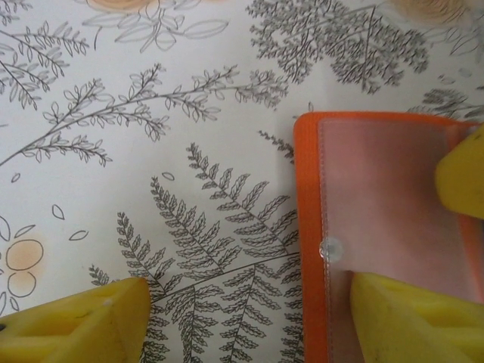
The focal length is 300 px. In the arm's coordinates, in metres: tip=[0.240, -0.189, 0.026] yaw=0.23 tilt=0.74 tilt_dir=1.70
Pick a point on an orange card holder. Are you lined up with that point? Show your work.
Orange card holder: at (373, 215)
Where the gripper would land if it went straight down: (246, 287)
Gap right in the picture ≈ 0.046 m
Gap up in the picture ≈ 0.024 m
Picture right, in the arm's axes = (cos(yaw), sin(yaw)) = (cos(0.23), sin(0.23)) = (0.974, 0.228)
Picture up, in the arm's axes = (-sin(yaw), cos(yaw)) = (-0.228, 0.974)
Move = gap right * picture right + gap up * picture up = 0.046 * (0.974, 0.228) + 0.024 * (-0.228, 0.974) = (0.039, 0.034) m
Target = tip + move = (0.240, -0.189) + (0.039, 0.034) = (0.279, -0.155) m
Length of the move = sqrt(0.039^2 + 0.034^2) = 0.052 m
Lined up (within 0.02 m)? 0.052 >= 0.02, so no
